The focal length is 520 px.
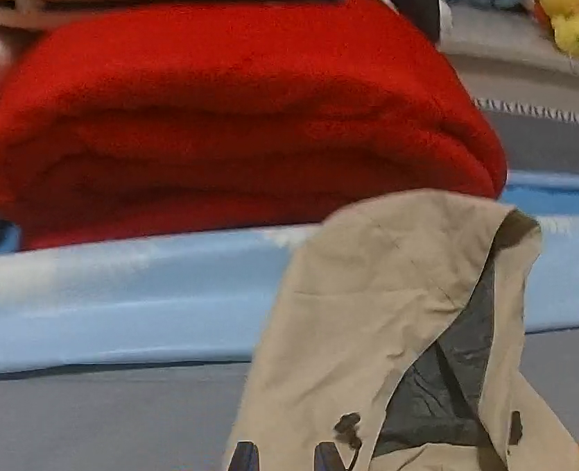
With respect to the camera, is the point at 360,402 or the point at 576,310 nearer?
the point at 360,402

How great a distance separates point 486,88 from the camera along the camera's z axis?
0.96 m

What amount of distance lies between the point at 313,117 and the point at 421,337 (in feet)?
0.71

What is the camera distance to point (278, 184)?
1.675 ft

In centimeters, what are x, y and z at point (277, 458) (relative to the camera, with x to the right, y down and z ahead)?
(-0.8, 13.5, 29.1)

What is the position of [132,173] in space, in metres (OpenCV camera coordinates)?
(-0.156, -0.065, 0.494)

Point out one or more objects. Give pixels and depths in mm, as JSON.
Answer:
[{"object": "rolled light-blue sheet", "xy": [27, 310], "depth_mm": 440}, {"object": "folded red blanket", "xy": [235, 123], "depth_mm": 460}]

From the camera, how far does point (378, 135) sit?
1.542 feet

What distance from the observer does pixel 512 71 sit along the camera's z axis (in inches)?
37.16

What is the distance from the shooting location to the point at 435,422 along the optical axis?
1.128 ft

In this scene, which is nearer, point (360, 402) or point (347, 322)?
point (360, 402)

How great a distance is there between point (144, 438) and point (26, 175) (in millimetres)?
295

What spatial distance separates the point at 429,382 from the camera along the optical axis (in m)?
0.39

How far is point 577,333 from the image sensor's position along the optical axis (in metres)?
0.46

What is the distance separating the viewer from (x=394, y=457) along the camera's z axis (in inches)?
12.92

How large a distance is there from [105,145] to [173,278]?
0.469 feet

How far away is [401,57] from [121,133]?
11.26 inches

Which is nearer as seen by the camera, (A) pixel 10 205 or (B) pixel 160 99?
(B) pixel 160 99
